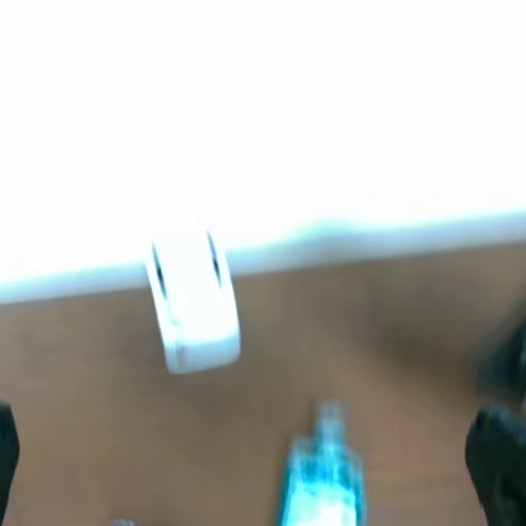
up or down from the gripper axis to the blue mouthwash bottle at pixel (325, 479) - Down.
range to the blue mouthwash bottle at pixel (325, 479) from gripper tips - 408 millimetres.
